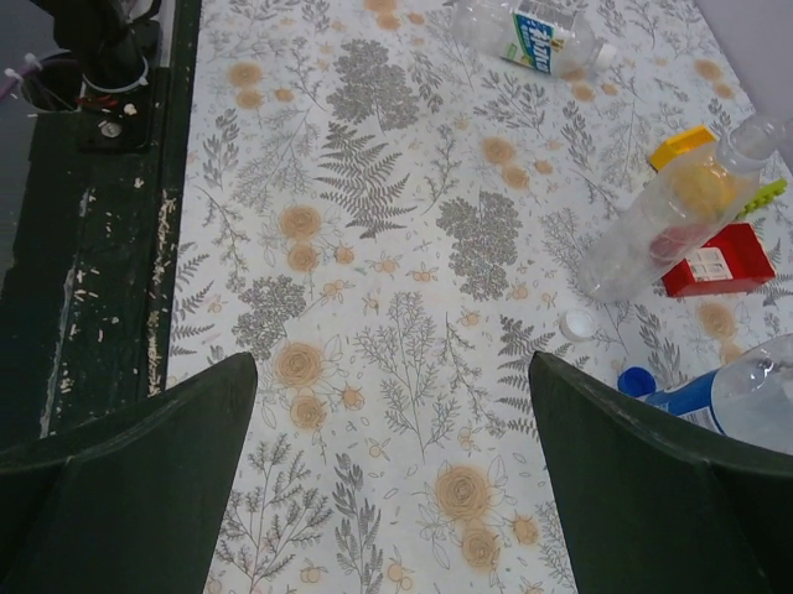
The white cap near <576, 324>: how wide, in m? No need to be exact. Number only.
0.03
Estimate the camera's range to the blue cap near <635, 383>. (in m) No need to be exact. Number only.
0.43
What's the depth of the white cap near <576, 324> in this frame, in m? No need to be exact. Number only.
0.45
